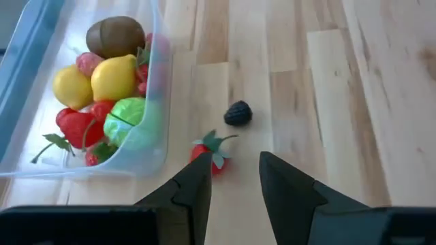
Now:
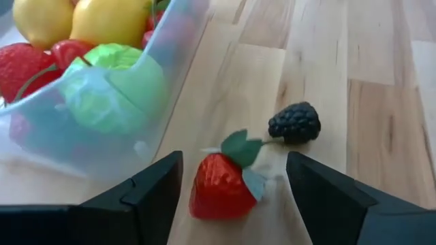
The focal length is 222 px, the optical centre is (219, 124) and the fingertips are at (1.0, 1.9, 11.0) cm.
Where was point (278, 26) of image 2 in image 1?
[221, 44]
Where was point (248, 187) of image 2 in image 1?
[216, 163]
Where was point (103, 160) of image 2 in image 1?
[140, 163]
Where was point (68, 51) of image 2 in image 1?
[99, 110]
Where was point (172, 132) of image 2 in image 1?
[172, 136]
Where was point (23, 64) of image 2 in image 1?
[77, 124]
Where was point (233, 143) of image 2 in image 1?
[208, 139]
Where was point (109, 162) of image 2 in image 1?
[143, 164]
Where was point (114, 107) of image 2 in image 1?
[138, 136]
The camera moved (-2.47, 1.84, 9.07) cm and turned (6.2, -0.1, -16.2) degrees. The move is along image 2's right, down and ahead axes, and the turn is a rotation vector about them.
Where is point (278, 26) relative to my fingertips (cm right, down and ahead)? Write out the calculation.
Match in image 1: (221, 44)
Lens distortion: small
Corrected for the turn = (221, 44) rotated by (-6.2, 0.1, 16.2) degrees = (240, 74)
Parallax in y = 74 - 26 = 48 px
Pixels from centre = 74 - 124 = -50 px
Depth = (focal length * move down - pixels from centre * move ahead) / parallax = (222 * 1.84 - (-50) * 9.07) / 48 = (408.48 - (-453.5)) / 48 = 861.98 / 48 = 18.0 cm
Right of the camera ~ 4.8 cm
Down from the camera ~ -8.1 cm
From the fingertips = (right, down, depth) - fingertips = (4.8, -8.1, 18.0) - (1.0, 1.9, 11.0) = (3.8, -10.0, 7.0) cm
If I closed now, would that point be between the fingertips? no
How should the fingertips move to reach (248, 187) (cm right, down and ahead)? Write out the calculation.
Match in image 1: (216, 163)
Lens distortion: small
Corrected for the turn = (216, 163) rotated by (-6.2, 0.1, 16.2) degrees = (202, 186)
Parallax in x = 202 - 248 = -46 px
Pixels from centre = 202 - 219 = -17 px
Depth = (focal length * move right - pixels from centre * move ahead) / parallax = (222 * (-2.47) - (-17) * 9.07) / (-46) = (-548.34 - (-154.19)) / (-46) = -394.15 / (-46) = 8.6 cm
Right of the camera = (x - centre x) * depth / focal length = (248 - 219) * 8.6 / 222 = 1.1 cm
Down from the camera = (y - centre y) * depth / focal length = (187 - 124) * 8.6 / 222 = 2.4 cm
From the fingertips = (right, down, depth) - fingertips = (1.1, 2.4, 8.6) - (1.0, 1.9, 11.0) = (0.1, 0.5, -2.4) cm
If I closed now, would that point be between the fingertips? yes
